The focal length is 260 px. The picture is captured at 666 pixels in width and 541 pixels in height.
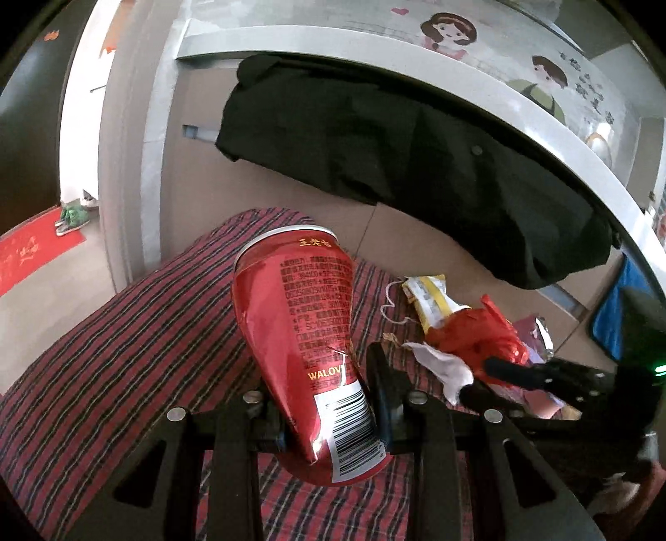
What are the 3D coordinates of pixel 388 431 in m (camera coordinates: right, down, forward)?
(0.017, 0.046, 0.067)

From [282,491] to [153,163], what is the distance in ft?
2.089

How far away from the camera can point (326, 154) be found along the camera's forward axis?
12.63 inches

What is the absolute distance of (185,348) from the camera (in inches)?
7.22

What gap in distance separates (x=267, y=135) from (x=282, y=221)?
0.427 ft

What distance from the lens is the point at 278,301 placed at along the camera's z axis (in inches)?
3.25

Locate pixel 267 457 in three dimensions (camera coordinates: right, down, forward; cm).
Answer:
(-4.5, 11.9, 13.9)

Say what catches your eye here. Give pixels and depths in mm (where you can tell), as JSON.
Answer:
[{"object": "dented red drink can", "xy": [300, 332], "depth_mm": 81}, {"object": "red floor mat", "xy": [33, 253]}, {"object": "white tissue", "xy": [441, 365], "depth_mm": 238}, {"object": "black garment", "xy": [416, 146], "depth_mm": 286}, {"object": "red plaid tablecloth", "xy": [146, 332], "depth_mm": 177}]

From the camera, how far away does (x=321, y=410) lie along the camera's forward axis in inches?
2.94

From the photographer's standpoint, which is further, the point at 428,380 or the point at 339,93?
the point at 339,93

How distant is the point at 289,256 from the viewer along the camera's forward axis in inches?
3.47

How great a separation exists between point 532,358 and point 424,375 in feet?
0.498

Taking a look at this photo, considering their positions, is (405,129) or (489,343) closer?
(489,343)

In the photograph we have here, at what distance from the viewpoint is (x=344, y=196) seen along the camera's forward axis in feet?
1.168

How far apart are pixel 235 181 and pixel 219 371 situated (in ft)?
1.180

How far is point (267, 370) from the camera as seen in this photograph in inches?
2.98

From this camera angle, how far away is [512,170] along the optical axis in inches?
9.61
